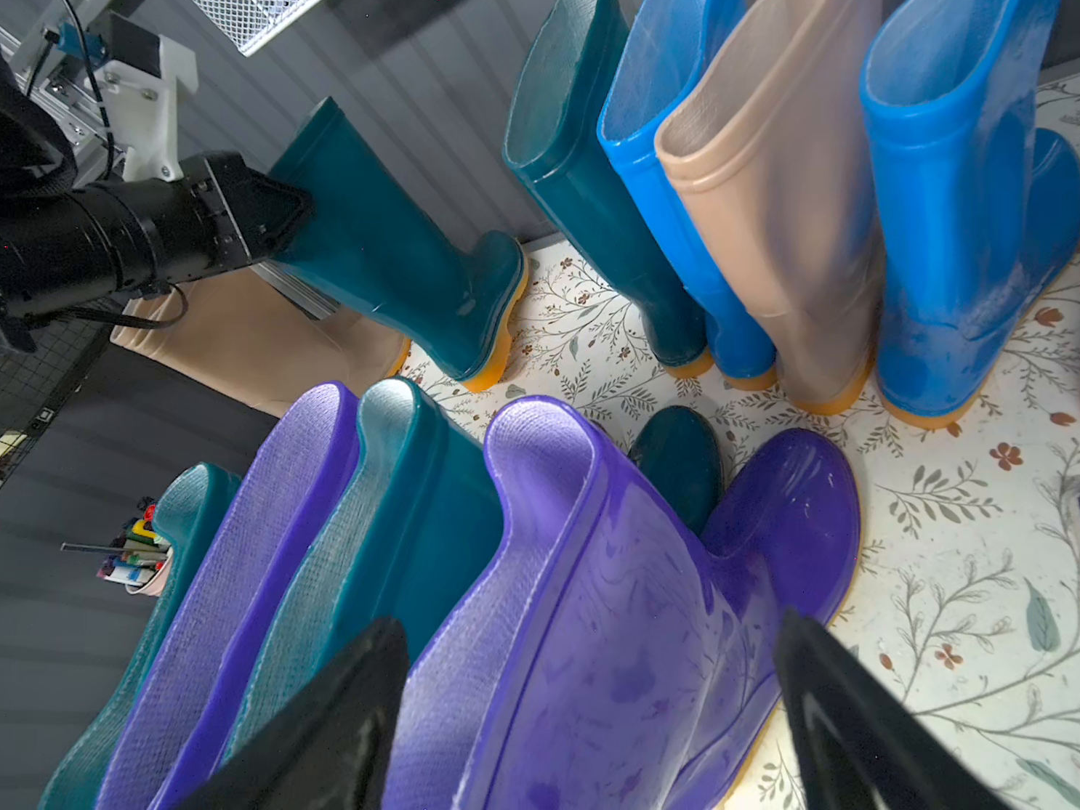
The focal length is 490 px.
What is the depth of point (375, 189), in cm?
45.4
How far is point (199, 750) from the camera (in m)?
0.169
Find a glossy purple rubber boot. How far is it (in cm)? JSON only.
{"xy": [593, 690], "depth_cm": 14.8}
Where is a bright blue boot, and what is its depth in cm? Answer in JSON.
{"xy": [980, 184], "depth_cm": 18.0}
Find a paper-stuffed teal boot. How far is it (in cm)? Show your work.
Location: (370, 251)
Edges: (278, 160), (510, 338)
Apparent span = sqrt((510 - 278)^2 + (338 - 160)^2) = 292 px
Actual span: about 27.4 cm
Depth = focal length * actual span / apparent span = 490 * 27.4 / 292 = 46.0 cm
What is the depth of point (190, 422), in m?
0.715
